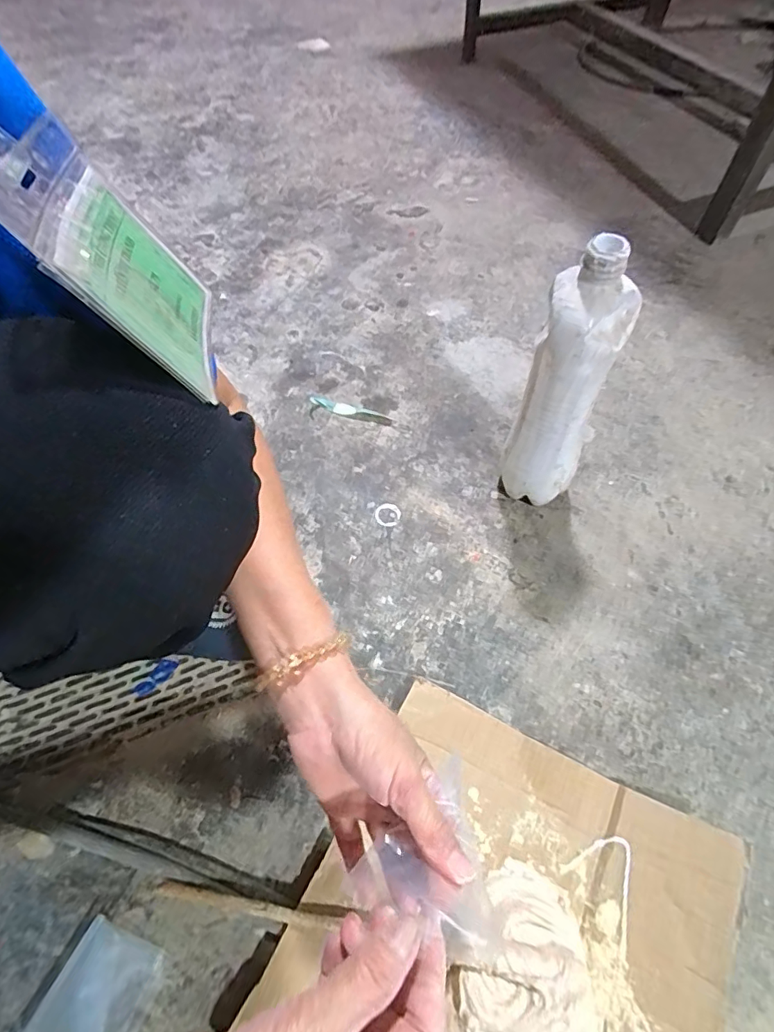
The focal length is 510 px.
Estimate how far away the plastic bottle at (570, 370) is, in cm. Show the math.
Opposite edges: (618, 234), (527, 502)
Physical size ≈ 26.7 cm
Size in pixels = √((618 − 527)² + (502 − 234)²) = 283 px
Distance = focal length × physical size / size in pixels = 510 × 26.7 / 283 = 48.1 cm
